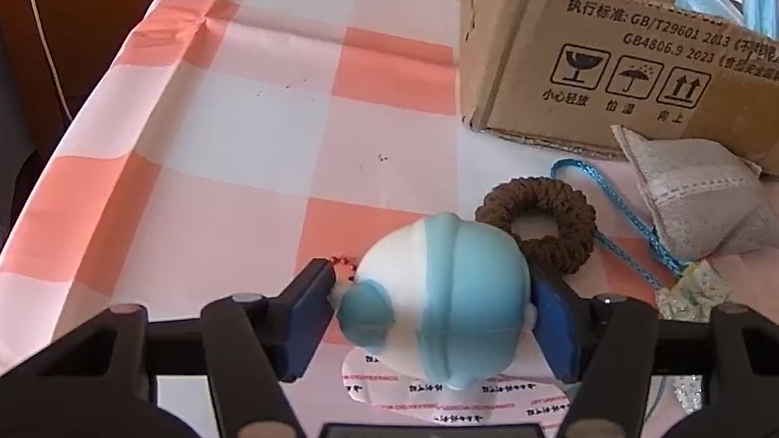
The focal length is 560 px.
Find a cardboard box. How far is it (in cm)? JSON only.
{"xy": [585, 47], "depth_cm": 20.4}
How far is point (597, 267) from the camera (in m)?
0.199
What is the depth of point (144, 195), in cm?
17.7
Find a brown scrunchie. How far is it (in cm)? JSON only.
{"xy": [522, 196], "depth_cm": 20.0}
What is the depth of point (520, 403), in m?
0.153
